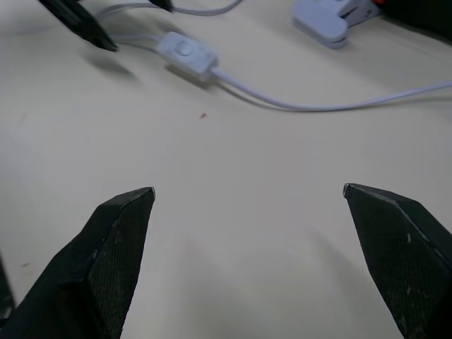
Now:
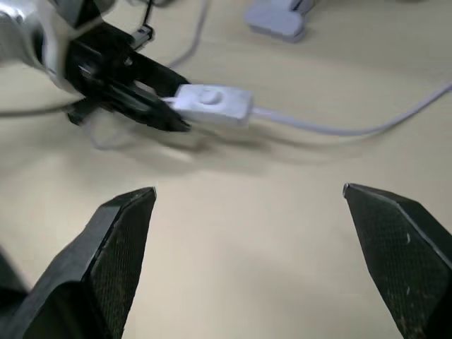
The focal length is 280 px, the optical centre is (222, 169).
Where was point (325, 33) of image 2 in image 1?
[364, 49]
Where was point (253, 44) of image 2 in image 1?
[292, 39]
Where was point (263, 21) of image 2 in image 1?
[308, 20]
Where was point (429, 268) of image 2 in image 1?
on the gripper
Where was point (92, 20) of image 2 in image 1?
out of view
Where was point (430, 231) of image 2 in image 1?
on the gripper
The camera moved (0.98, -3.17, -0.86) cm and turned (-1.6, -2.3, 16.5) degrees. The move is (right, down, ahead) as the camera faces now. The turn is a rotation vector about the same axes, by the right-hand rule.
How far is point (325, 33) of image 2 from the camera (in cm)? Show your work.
Match in image 1: (364, 49)
Lens distortion: small
Corrected for the turn = (364, 49) rotated by (1.6, 2.3, -16.5) degrees = (338, -1)
Shift in y = -1 - 33 = -34 px
Pixels from centre = -1 - 169 = -170 px
Depth = (focal length × move down - pixels from centre × move ahead) / shift = (280 × (-3.17) - (-170) × (-0.86)) / (-34) = (-887.6 - 146.2) / (-34) = -1033.8 / (-34) = 30.4 cm
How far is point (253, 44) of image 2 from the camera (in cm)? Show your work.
Match in image 1: (292, 39)
Lens distortion: small
Corrected for the turn = (292, 39) rotated by (1.6, 2.3, -16.5) degrees = (263, 12)
Shift in y = 12 - 44 = -32 px
Pixels from centre = 12 - 169 = -157 px
Depth = (focal length × move down - pixels from centre × move ahead) / shift = (280 × (-3.17) - (-157) × (-0.86)) / (-32) = (-887.6 - 135.02) / (-32) = -1022.62 / (-32) = 32.0 cm
